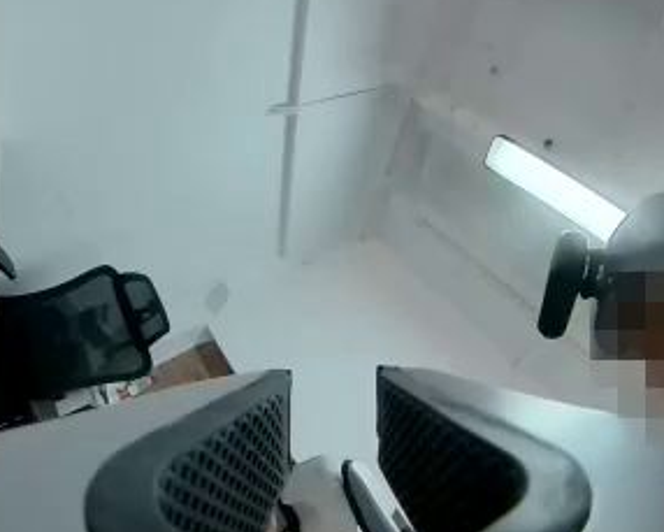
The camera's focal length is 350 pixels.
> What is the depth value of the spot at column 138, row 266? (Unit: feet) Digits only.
6.6
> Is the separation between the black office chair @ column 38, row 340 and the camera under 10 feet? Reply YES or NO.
YES.
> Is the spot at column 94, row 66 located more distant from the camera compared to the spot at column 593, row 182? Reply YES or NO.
NO.
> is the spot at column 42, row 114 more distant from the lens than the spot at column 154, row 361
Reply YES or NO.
NO.
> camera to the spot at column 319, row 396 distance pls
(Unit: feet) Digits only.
8.0
